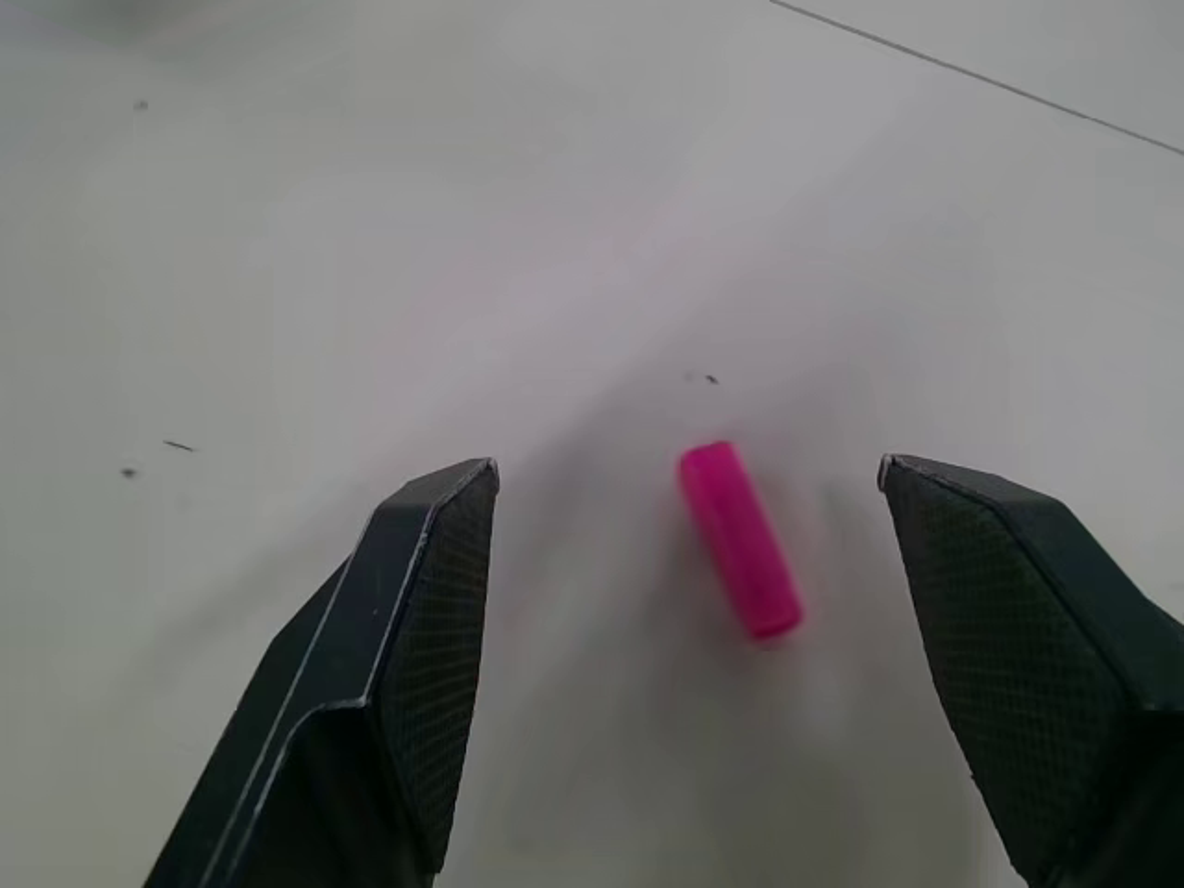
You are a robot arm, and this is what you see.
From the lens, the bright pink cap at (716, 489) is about 11.4 centimetres away.
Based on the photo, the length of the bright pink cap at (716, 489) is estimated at 3.1 centimetres.
